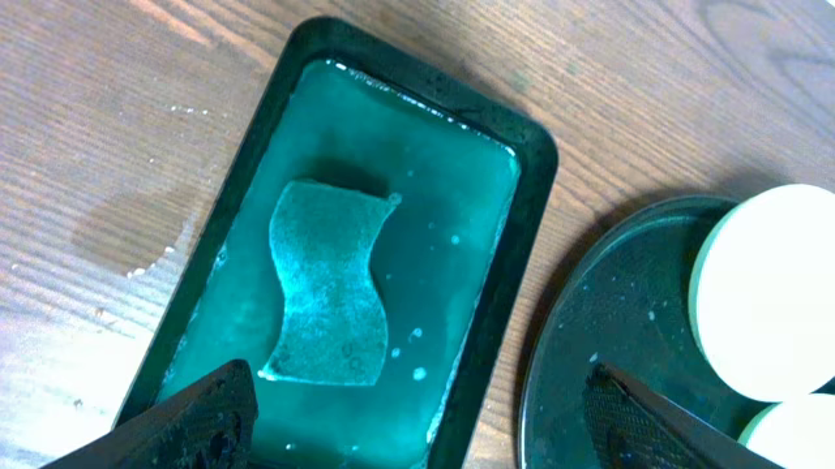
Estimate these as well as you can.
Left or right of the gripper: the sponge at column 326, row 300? That's left.
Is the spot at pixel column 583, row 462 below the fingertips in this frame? Yes.
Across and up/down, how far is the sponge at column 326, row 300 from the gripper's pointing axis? You'd move 54 mm to the left and 71 mm down.
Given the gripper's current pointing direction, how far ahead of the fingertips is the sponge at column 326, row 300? 134 mm or so.
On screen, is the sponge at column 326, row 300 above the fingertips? Yes.
